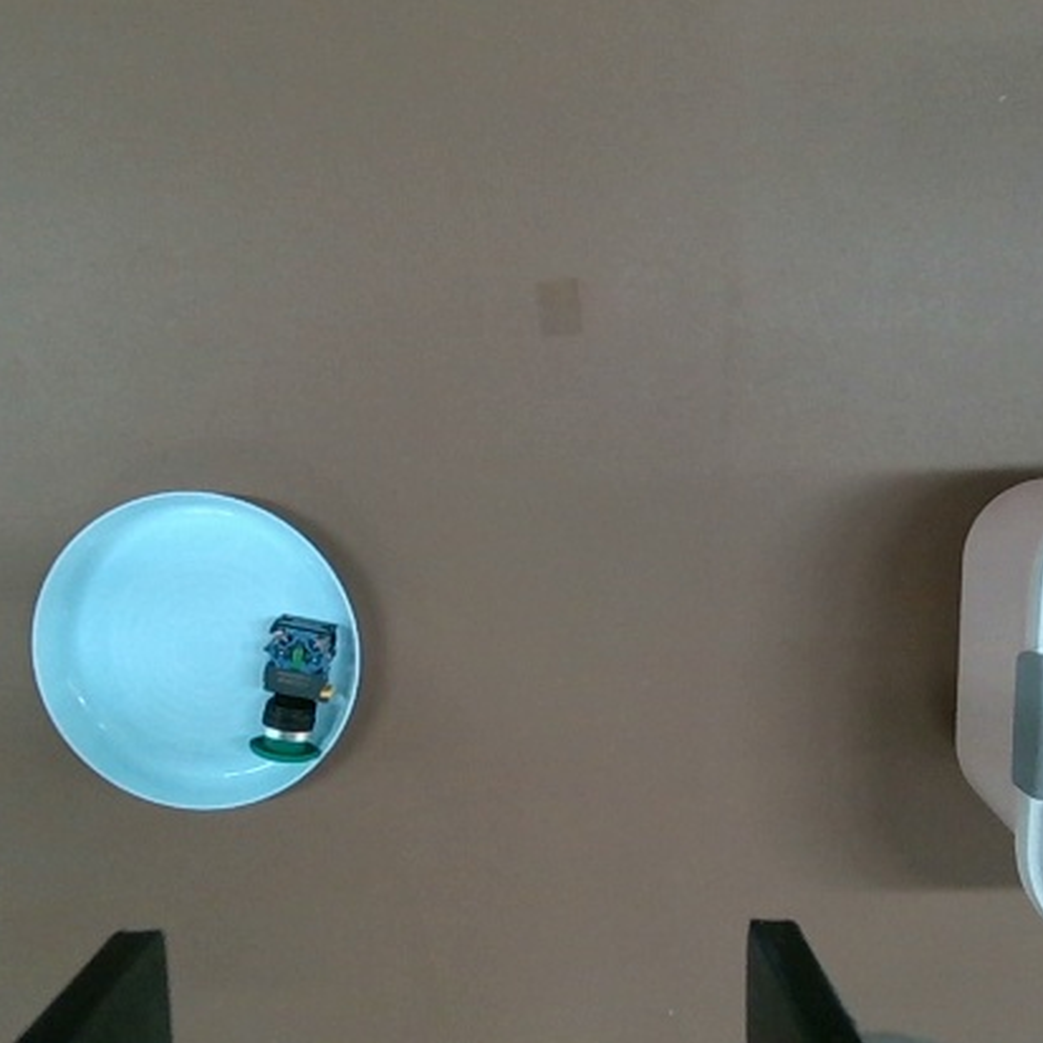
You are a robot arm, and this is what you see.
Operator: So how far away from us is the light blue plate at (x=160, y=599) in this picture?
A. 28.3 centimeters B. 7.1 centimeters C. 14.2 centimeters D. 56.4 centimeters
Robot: D.
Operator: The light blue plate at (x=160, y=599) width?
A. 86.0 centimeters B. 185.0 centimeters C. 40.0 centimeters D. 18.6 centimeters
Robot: D.
